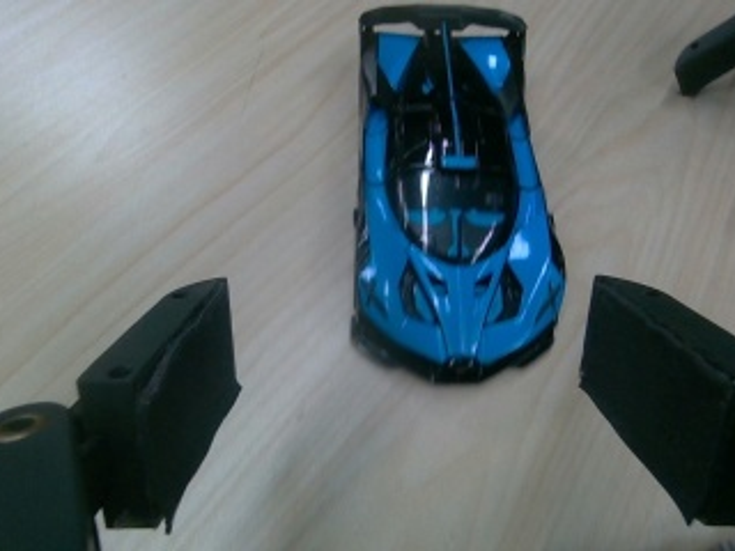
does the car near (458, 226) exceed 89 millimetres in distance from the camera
Yes.
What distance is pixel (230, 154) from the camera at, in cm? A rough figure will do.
The camera is 21 centimetres from pixel (230, 154).
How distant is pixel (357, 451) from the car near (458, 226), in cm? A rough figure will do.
roughly 8 centimetres
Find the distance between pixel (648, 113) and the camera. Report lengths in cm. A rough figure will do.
Estimated at 23 centimetres.
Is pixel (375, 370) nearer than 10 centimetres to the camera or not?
No.
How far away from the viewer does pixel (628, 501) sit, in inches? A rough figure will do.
I'd estimate 6 inches.
